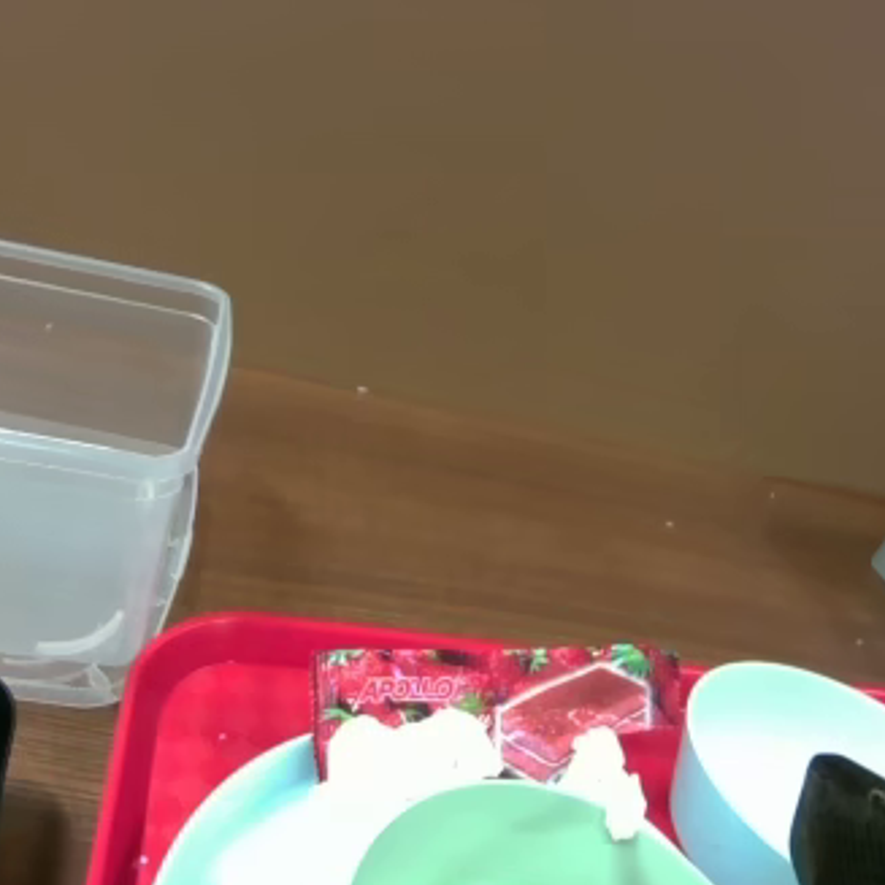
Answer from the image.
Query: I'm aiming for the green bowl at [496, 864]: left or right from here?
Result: right
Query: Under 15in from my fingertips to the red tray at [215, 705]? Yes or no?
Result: yes
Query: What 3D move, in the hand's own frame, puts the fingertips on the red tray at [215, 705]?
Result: left 2.4in, down 5.8in, forward 7.6in
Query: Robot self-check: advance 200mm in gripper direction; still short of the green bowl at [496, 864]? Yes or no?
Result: no
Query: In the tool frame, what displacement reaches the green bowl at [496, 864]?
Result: right 1.5in, down 5.8in, forward 4.7in
